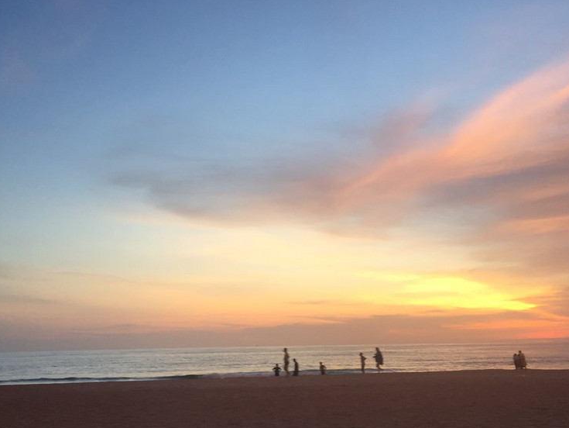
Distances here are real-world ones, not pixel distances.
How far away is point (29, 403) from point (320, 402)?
10.3m

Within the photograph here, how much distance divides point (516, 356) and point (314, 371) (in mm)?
21694

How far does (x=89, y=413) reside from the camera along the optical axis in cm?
1987

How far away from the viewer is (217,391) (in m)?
27.4

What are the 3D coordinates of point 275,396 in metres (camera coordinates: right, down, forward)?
(-0.33, 6.65, 24.05)

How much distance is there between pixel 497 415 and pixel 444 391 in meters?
7.88

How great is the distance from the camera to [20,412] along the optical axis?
20553 mm

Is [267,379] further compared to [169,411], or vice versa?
[267,379]

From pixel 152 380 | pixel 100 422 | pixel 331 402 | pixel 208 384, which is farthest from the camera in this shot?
pixel 152 380

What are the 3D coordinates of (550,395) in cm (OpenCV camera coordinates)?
(910, 620, 2228)

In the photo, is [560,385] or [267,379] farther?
[267,379]

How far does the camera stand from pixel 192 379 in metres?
38.7

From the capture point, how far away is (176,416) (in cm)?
1839

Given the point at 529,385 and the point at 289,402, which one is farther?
the point at 529,385

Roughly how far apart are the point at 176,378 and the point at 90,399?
15704 mm

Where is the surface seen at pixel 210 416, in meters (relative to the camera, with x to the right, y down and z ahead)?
(-2.03, 5.55, 18.15)

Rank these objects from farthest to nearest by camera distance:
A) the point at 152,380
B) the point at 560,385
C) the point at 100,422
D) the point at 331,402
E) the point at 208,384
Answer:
1. the point at 152,380
2. the point at 208,384
3. the point at 560,385
4. the point at 331,402
5. the point at 100,422

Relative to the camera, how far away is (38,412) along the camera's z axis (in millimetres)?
20483

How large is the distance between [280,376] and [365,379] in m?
8.88

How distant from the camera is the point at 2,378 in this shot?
68.4 m

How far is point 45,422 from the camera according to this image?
1756cm

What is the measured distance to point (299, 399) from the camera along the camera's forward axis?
22604 mm

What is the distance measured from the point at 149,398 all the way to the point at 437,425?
13.1 m
